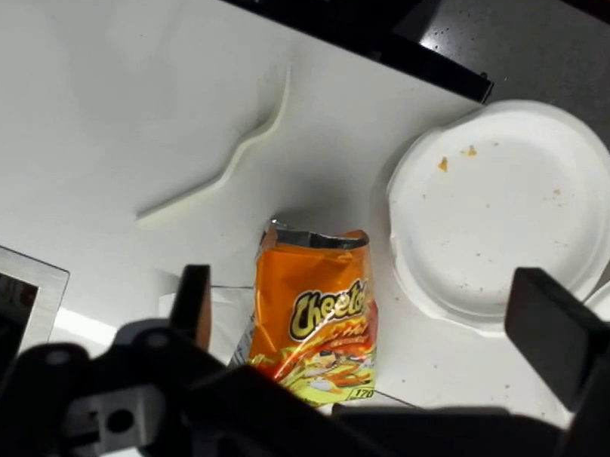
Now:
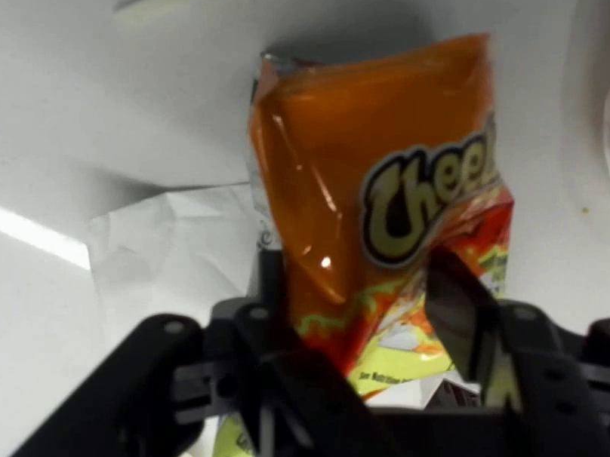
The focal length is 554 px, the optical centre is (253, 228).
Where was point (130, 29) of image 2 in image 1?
[145, 225]
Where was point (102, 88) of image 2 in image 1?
[132, 254]
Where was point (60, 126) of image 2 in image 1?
[111, 274]
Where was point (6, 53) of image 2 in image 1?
[83, 240]
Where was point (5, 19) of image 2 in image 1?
[83, 224]
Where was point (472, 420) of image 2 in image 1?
on the gripper
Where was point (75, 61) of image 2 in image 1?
[118, 242]
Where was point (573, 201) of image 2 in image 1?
[388, 294]
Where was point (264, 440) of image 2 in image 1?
on the gripper
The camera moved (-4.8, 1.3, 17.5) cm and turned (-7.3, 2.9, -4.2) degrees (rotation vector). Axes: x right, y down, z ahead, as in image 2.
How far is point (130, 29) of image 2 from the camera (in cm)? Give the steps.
In image 1: (145, 225)
Lens distortion: small
With the camera's turn undone = (145, 225) rotated by (7.3, -2.9, 4.2) degrees = (117, 144)
Shift in y = 144 - 29 = 115 px
Pixels from centre = 144 - 228 = -84 px
Depth = (focal length × move down - pixels from centre × move ahead) / shift = (554 × 1.3 - (-84) × 17.5) / 115 = (720.2 - (-1470)) / 115 = 2190.2 / 115 = 19.0 cm
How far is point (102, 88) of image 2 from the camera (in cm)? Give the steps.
In image 1: (132, 254)
Lens distortion: small
With the camera's turn undone = (132, 254) rotated by (7.3, -2.9, 4.2) degrees = (103, 173)
Shift in y = 173 - 88 = 85 px
Pixels from centre = 173 - 228 = -55 px
Depth = (focal length × move down - pixels from centre × move ahead) / shift = (554 × 1.3 - (-55) × 17.5) / 85 = (720.2 - (-962.5)) / 85 = 1682.7 / 85 = 19.8 cm
